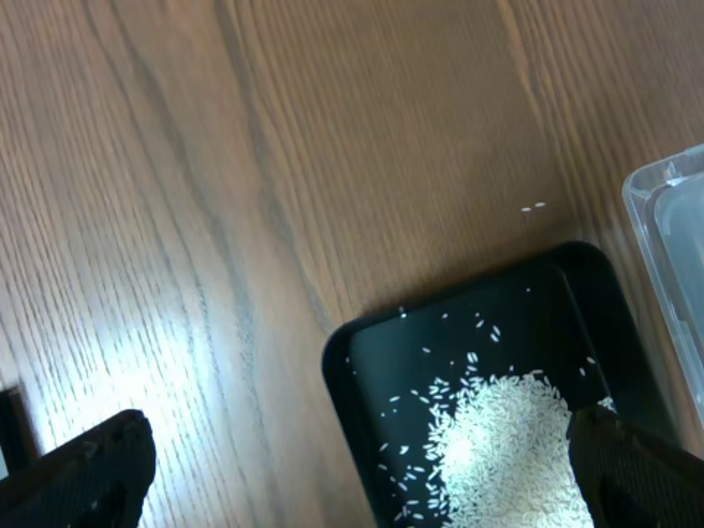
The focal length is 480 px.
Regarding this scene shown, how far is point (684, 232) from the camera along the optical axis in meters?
0.319

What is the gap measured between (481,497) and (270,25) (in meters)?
0.347

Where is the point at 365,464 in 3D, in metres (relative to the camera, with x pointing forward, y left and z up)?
(0.301, -0.009, -0.127)

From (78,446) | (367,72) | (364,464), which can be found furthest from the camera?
(367,72)

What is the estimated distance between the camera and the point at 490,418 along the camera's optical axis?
12.20 inches

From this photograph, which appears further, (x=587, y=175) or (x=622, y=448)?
(x=587, y=175)

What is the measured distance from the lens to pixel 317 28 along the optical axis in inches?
13.03

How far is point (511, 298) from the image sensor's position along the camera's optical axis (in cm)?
31.7

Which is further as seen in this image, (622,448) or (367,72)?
(367,72)

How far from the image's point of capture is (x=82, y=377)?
0.300 metres

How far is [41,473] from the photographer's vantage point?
67 millimetres

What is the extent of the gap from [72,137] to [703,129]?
44.5cm

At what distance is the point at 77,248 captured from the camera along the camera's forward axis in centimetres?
30.7

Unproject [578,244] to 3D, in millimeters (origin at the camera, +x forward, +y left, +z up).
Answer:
(289, -139, 12)

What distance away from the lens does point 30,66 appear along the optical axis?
31.5 centimetres

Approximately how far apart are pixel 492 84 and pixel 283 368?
0.802ft

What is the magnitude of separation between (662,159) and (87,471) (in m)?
0.387

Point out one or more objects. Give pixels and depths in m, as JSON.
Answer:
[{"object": "black tray", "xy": [377, 373], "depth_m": 0.309}]
